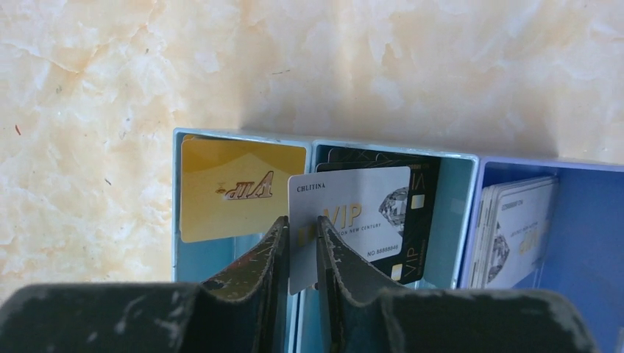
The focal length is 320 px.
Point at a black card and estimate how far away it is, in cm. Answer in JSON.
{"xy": [406, 262], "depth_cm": 19.2}
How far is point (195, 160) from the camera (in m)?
0.157
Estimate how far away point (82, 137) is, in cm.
25.7
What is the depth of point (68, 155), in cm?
26.3
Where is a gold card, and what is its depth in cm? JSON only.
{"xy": [237, 172], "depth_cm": 16.9}
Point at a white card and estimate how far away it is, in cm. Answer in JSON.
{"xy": [347, 195], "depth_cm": 15.2}
